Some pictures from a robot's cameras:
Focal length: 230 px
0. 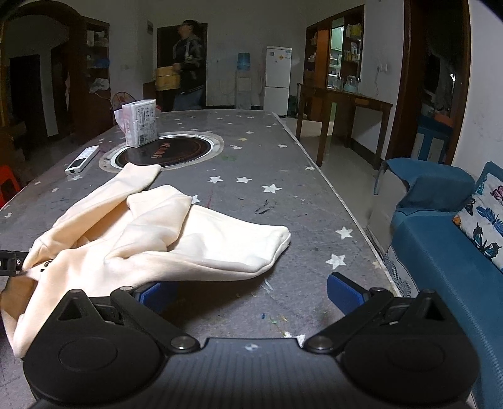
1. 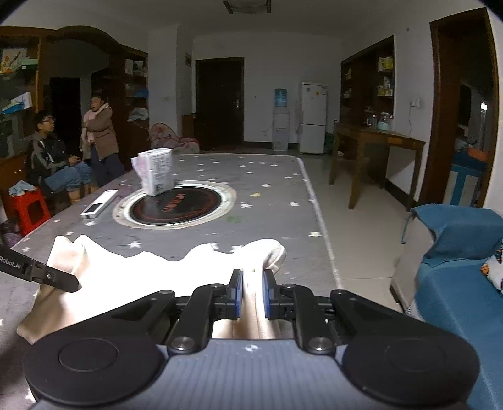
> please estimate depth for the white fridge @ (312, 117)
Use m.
4.10 m.
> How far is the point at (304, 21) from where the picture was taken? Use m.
3.24 m.
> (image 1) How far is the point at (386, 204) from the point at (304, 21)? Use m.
3.80 m.
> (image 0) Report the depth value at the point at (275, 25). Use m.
3.51 m.
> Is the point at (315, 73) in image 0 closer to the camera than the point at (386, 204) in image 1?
No.
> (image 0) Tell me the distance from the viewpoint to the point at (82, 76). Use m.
2.39 m.
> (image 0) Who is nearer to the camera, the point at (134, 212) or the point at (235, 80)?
The point at (134, 212).
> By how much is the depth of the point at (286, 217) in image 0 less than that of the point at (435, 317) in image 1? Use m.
0.32 m.
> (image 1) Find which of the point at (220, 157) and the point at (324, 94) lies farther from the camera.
The point at (324, 94).
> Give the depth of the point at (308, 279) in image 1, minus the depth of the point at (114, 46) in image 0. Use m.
-2.43 m.
